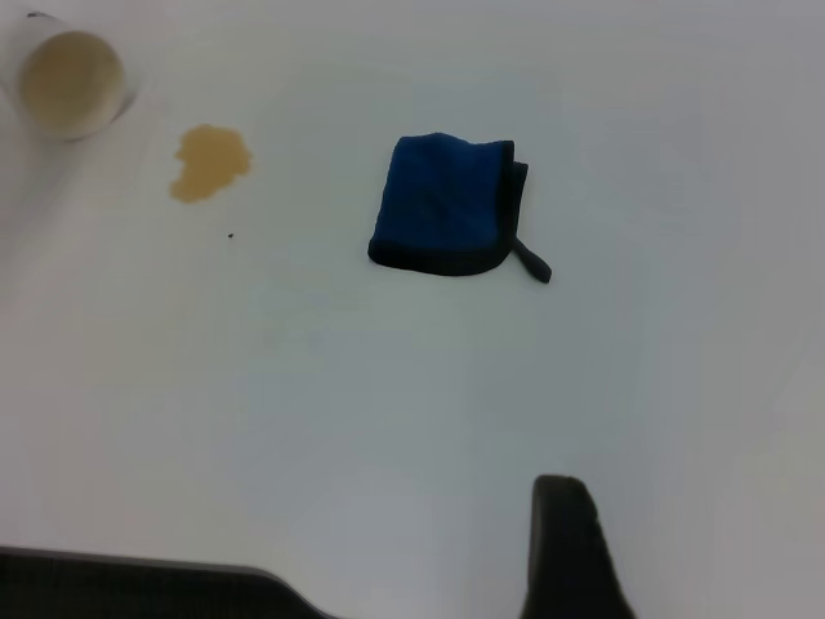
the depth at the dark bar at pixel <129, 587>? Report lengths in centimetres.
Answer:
I'd estimate 46.2 centimetres.
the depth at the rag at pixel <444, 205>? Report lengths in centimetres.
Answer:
I'd estimate 58.5 centimetres.
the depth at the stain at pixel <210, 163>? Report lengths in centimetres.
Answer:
I'd estimate 63.6 centimetres.
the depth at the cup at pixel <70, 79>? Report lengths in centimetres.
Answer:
I'd estimate 63.6 centimetres.
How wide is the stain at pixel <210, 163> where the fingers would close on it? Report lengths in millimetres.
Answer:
59 millimetres or so.
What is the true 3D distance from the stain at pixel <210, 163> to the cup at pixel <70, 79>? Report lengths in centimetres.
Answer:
Looks like 13.0 centimetres.
